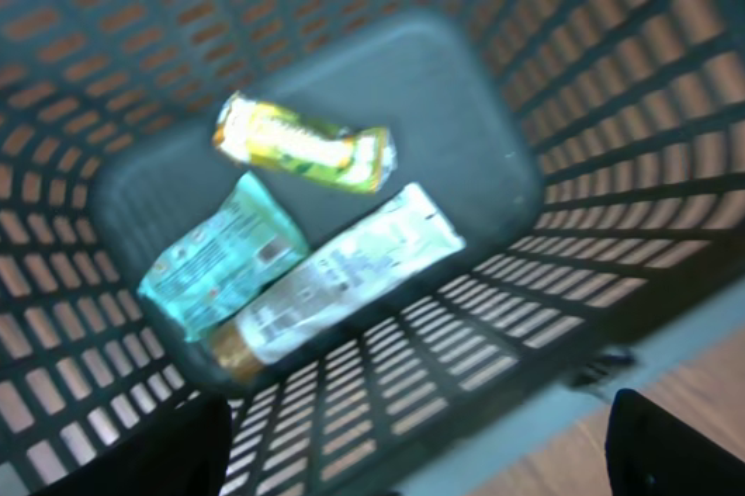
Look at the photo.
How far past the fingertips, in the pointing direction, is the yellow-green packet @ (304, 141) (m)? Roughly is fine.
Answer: 0.28 m
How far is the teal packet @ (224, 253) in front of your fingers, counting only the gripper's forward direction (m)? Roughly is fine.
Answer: 0.26 m
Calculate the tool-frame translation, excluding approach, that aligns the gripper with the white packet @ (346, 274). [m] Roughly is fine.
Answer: left: 0.05 m, then down: 0.11 m
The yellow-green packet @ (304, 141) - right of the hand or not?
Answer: no
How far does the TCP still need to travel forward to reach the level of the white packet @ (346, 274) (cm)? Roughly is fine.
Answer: 26 cm
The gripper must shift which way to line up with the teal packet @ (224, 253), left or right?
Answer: left
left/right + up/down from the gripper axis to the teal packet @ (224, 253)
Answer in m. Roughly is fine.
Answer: left: 0.15 m, then down: 0.09 m
